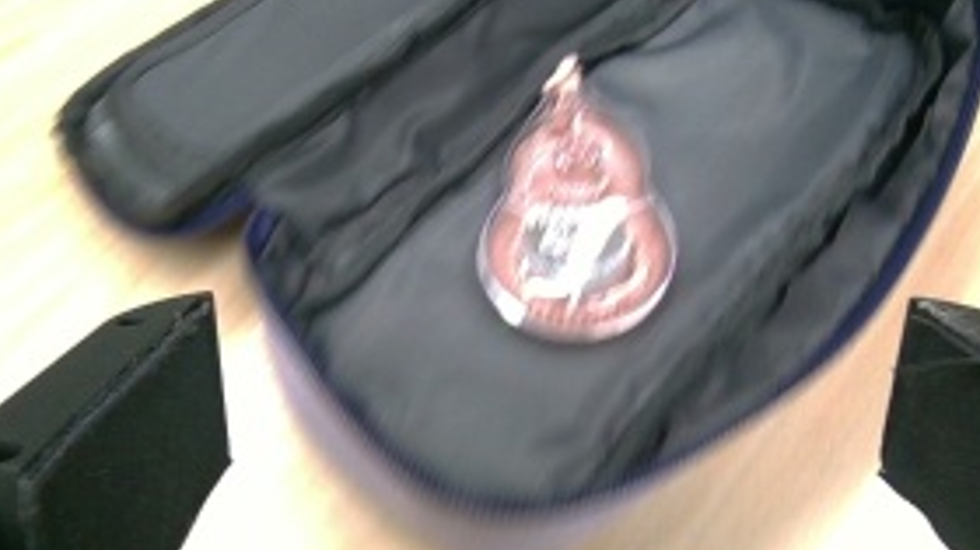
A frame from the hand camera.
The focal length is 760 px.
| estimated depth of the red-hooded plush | no red-hooded plush in this image |
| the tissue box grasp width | not found |
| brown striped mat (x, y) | not in this picture |
